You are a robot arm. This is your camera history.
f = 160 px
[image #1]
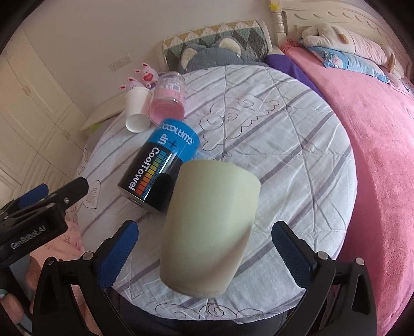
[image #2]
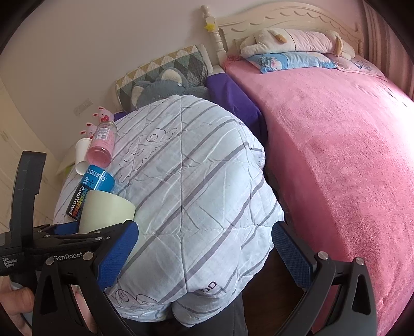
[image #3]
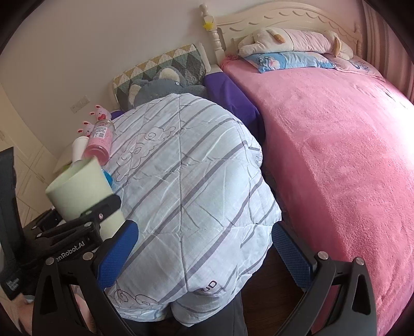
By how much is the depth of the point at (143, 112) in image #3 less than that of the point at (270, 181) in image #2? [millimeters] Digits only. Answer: 211
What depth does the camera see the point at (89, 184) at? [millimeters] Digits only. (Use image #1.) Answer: 281
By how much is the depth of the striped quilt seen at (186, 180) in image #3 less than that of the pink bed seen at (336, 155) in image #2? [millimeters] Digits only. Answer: 103
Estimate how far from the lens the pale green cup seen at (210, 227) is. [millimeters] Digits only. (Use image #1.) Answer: 108
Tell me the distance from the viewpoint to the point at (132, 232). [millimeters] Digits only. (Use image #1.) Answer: 99
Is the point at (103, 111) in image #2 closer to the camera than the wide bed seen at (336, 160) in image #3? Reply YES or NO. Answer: NO
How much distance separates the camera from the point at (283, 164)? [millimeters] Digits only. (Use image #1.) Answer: 179
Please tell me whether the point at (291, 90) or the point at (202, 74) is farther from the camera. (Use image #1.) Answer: point at (202, 74)
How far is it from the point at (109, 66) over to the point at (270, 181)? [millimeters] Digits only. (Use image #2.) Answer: 1418
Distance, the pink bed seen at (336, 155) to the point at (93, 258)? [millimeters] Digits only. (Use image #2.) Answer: 517
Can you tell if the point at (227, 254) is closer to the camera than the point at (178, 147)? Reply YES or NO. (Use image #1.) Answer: YES
